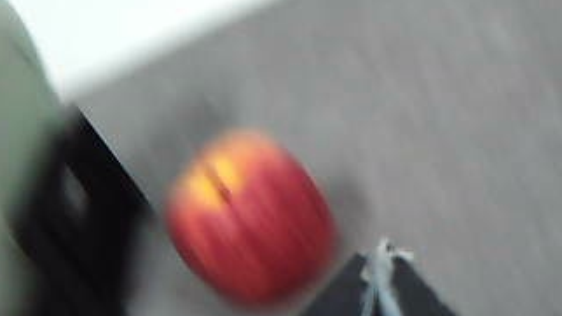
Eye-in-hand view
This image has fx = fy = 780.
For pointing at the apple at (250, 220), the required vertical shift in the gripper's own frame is down.
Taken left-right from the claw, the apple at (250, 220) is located 6 cm left.
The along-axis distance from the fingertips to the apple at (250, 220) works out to 20 cm.
